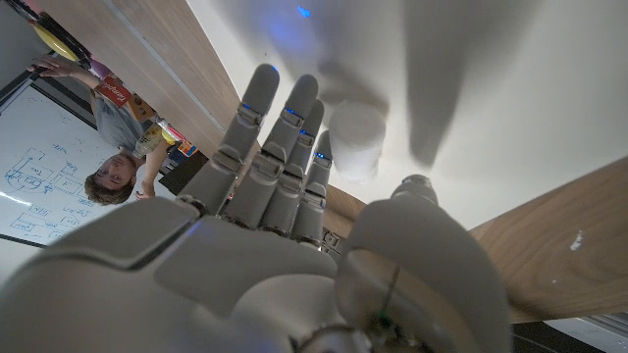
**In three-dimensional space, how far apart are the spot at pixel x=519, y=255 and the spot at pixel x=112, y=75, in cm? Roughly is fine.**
It's about 88 cm.

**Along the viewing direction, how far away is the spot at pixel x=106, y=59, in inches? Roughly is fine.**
That's 15 in.

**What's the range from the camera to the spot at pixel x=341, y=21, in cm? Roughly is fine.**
Depth: 10 cm.

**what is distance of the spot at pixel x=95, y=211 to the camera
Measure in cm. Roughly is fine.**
That's 159 cm.

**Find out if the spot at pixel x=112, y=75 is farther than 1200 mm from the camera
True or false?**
False.

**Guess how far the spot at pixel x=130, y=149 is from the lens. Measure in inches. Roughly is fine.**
Its depth is about 50 in.

